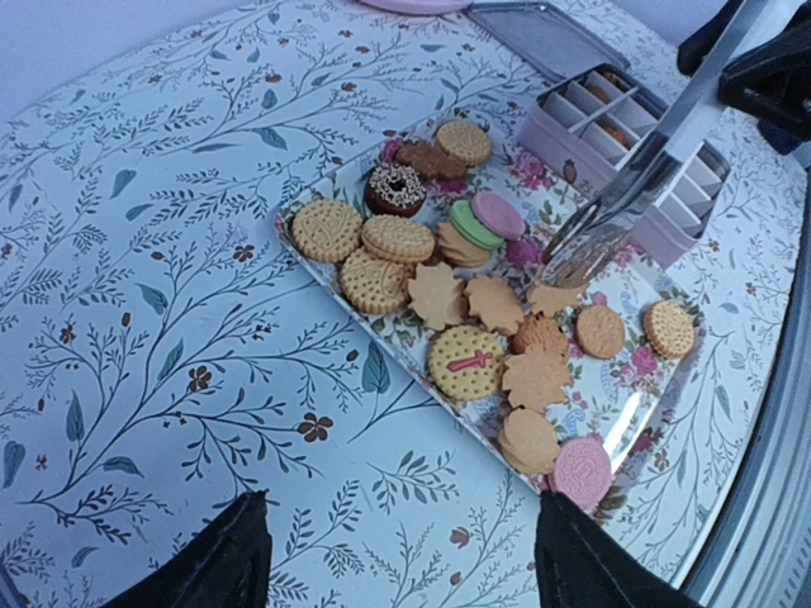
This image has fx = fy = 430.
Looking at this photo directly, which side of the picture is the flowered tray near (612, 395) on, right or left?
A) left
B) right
B

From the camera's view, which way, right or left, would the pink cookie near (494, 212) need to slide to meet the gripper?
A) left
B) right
A

